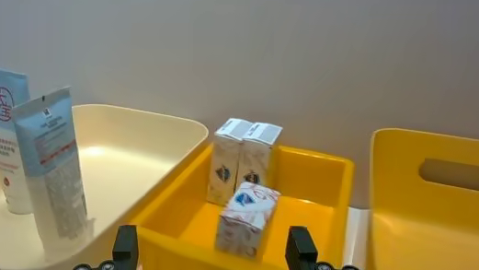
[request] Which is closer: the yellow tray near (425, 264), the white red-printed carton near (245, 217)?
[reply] The white red-printed carton
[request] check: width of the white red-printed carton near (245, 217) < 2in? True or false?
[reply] True
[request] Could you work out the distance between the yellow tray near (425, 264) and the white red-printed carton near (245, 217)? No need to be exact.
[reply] 10in
